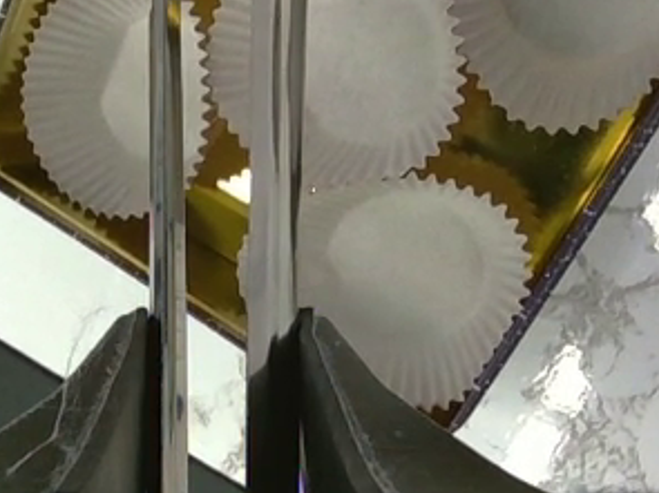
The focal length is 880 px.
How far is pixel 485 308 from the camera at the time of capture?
242 millimetres

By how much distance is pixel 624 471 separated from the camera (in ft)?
0.905

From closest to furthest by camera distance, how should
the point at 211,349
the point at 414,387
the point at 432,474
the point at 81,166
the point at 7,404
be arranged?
the point at 432,474 < the point at 414,387 < the point at 81,166 < the point at 211,349 < the point at 7,404

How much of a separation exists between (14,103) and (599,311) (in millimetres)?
191

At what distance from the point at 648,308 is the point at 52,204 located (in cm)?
18.1

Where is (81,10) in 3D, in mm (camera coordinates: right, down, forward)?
(-77, -73, 261)

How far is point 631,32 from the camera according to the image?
0.218 m

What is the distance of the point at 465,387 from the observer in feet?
0.800

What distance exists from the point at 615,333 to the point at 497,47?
0.096m

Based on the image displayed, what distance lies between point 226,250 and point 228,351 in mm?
56

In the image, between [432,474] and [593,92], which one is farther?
[593,92]

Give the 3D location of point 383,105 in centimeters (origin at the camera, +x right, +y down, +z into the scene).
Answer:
(1.4, -3.8, 23.6)

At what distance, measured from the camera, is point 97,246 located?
258mm

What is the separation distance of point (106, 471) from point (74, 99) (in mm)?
210

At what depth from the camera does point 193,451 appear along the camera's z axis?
1.049 ft

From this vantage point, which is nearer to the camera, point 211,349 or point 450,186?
point 450,186

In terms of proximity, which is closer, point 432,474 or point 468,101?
point 432,474

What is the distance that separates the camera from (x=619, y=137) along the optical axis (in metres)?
0.220

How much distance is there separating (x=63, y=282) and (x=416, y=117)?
15.9 centimetres

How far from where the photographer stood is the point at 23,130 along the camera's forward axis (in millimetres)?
273

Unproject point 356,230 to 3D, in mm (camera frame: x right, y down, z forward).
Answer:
(7, -5, 249)

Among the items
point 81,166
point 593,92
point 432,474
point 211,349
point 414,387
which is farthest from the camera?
point 211,349

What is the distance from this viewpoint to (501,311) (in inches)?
9.47
